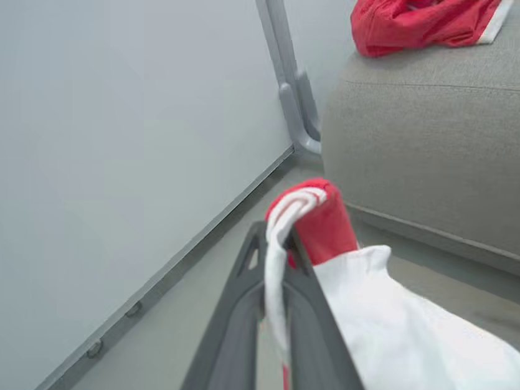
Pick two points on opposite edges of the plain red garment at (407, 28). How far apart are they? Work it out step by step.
Real size ≈ 16.0 cm
Endpoints: (352, 28), (485, 28)
Size in the image = 485 - 352 = 133 px
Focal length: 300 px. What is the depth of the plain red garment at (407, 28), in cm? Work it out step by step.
Depth = focal length · real size / size in the image = 300 · 16.0 / 133 = 36.1 cm
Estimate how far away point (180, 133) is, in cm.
56.4
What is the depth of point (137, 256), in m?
0.57
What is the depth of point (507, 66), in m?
0.32
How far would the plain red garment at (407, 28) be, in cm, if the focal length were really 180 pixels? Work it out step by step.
Depth = focal length · real size / size in the image = 180 · 16.0 / 133 = 21.7 cm
